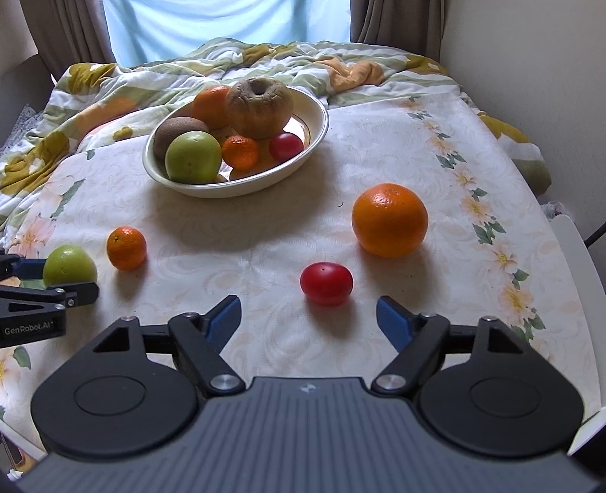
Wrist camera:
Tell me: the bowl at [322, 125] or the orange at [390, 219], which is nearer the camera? orange
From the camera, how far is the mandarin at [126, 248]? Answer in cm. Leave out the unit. 19.0
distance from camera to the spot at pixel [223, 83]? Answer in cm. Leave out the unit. 79.9
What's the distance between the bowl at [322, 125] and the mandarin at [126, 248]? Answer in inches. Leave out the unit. 8.1
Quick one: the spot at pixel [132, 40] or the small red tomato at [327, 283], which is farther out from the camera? spot at pixel [132, 40]
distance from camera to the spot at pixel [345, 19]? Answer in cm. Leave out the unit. 115.8
